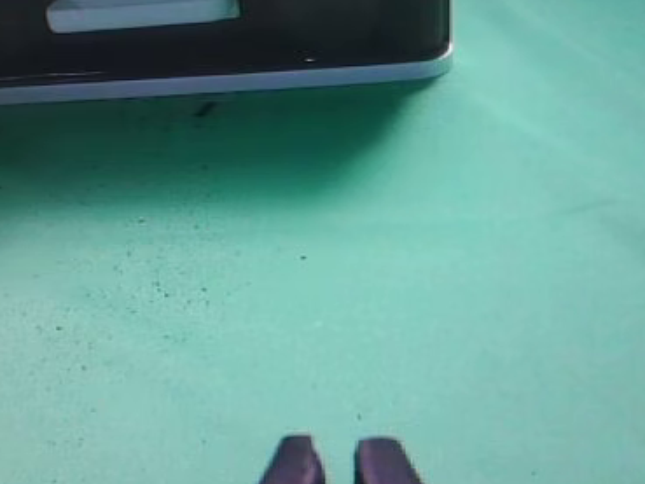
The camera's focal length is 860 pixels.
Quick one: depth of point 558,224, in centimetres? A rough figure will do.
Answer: 35 centimetres
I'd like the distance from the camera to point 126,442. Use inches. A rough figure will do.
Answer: 12 inches
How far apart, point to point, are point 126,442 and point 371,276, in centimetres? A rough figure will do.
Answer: 11 centimetres
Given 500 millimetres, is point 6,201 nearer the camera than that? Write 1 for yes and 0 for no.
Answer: 1
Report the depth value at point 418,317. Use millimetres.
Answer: 323 millimetres
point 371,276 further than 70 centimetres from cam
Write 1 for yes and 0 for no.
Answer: 0
